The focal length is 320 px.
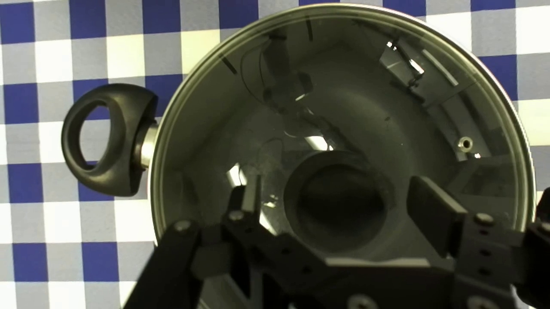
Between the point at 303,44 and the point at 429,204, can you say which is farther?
the point at 303,44

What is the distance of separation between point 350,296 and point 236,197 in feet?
0.23

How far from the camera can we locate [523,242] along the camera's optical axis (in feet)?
0.37

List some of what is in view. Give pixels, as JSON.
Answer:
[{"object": "black knob", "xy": [342, 210]}]

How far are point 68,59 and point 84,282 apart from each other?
0.25 meters

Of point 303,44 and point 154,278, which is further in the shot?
point 303,44

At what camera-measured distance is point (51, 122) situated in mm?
349

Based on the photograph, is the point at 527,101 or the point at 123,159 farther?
the point at 527,101

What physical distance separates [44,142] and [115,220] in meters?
0.12

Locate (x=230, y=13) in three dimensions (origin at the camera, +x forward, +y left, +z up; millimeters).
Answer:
(323, 46, 146)

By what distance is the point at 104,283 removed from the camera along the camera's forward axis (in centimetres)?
34.9

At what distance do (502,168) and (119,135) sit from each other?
265mm

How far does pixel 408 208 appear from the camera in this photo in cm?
16.6

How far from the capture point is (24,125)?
0.35 meters

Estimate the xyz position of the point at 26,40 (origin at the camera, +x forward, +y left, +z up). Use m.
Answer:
(0.348, 0.274, 0.126)

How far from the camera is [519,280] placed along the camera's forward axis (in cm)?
11.4

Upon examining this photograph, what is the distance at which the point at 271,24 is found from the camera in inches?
8.27

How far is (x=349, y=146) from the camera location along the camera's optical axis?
0.29 meters
